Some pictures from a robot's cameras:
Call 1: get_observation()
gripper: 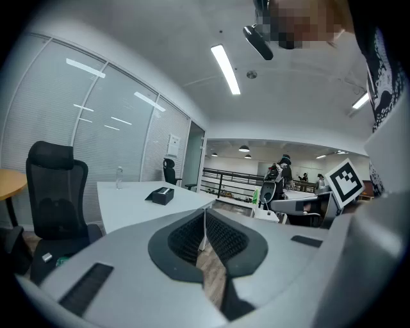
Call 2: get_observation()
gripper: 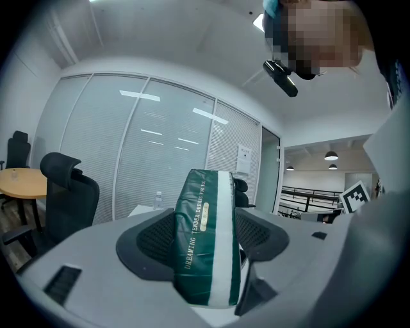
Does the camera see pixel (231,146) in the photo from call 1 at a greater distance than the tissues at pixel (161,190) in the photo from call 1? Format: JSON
{"answer": true}
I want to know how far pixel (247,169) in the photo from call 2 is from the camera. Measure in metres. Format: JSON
{"answer_m": 1.58}
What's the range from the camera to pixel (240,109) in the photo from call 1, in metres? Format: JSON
{"answer_m": 2.85}
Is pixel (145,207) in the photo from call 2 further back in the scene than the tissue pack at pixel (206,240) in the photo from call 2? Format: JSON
{"answer": true}
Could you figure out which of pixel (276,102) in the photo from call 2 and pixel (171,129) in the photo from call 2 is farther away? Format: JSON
{"answer": "pixel (276,102) in the photo from call 2"}
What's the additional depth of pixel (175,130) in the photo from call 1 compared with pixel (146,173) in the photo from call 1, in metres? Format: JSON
{"answer_m": 0.51}
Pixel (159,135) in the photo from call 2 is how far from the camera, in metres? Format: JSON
{"answer_m": 1.11}
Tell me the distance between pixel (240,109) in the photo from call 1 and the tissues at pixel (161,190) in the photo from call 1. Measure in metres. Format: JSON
{"answer_m": 3.28}
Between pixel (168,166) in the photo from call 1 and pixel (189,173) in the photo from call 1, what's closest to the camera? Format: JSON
{"answer": "pixel (168,166) in the photo from call 1"}
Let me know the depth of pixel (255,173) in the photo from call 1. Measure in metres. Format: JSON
{"answer_m": 4.33}
